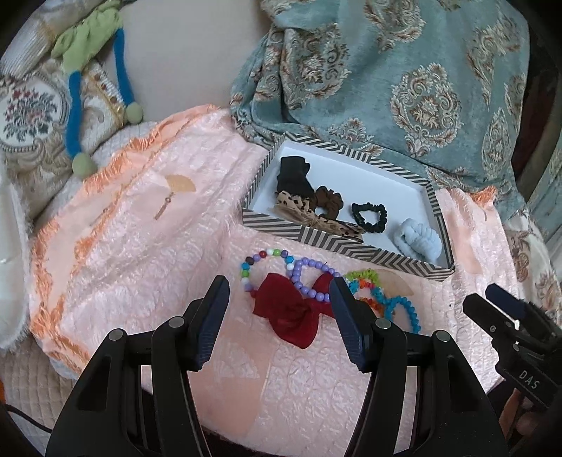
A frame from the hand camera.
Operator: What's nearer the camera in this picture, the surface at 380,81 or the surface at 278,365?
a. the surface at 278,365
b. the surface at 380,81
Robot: a
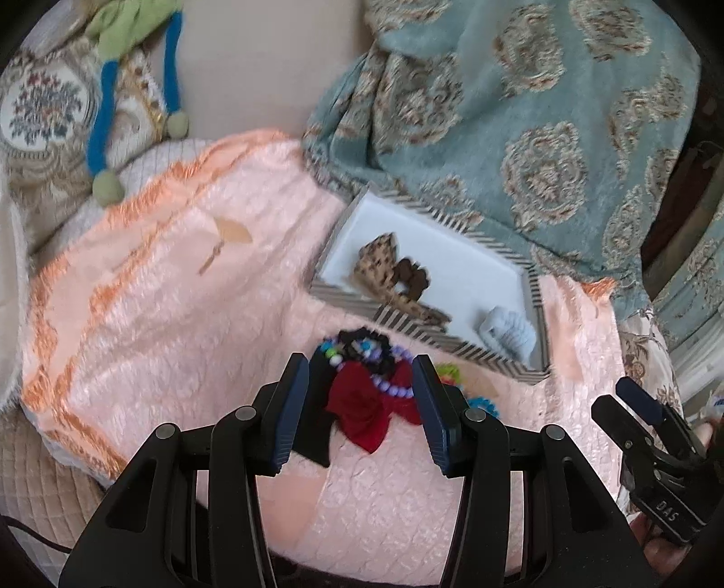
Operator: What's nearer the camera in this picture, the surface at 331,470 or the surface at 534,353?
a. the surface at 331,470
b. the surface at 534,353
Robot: a
